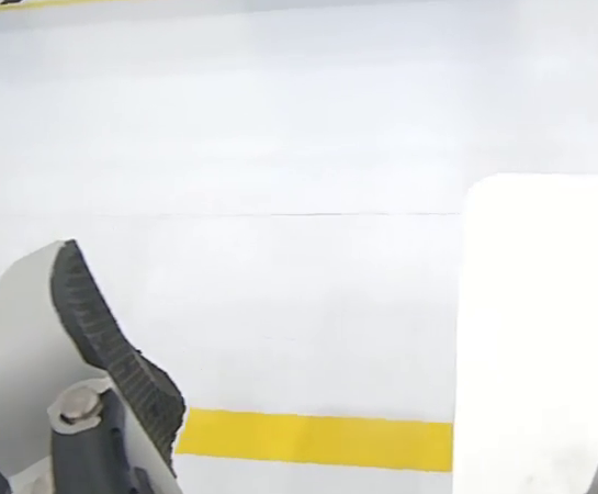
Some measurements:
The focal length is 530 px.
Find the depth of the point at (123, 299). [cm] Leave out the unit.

141.4

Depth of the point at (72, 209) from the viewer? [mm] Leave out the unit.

1713

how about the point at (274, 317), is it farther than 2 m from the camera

Nope

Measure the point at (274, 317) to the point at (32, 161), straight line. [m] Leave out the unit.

1.186

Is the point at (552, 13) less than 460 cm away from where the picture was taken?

Yep

